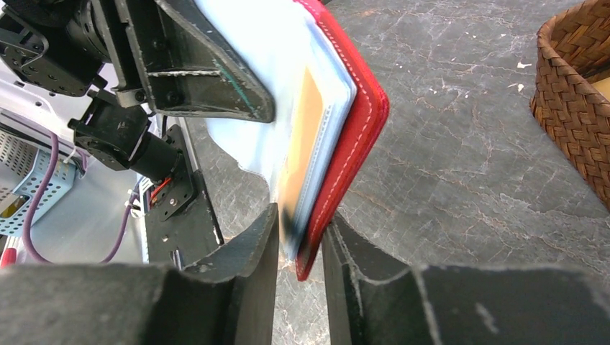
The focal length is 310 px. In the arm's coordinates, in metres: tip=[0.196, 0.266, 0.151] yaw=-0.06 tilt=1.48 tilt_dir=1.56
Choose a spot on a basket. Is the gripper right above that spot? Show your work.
Basket: at (570, 108)
Going straight down, the gripper lands at: (389, 277)
Error right in the image ≈ 0.144 m
Error up in the image ≈ 0.072 m
Image right, in the arm's axes = (cos(yaw), sin(yaw)) = (cos(-0.06), sin(-0.06)) = (0.998, -0.060)
Image up, in the arm's axes = (-sin(yaw), cos(yaw)) = (0.060, 0.998)
Move = error right × image right + error up × image up = 0.144 × (0.998, -0.060) + 0.072 × (0.060, 0.998) = (0.148, 0.063) m
Goal = tip + move = (0.196, 0.266) + (0.148, 0.063) = (0.344, 0.329) m
Distance to move = √(0.148² + 0.063²) = 0.161 m
Lined up (within 0.02 m)? 0.161 ≥ 0.02, so no
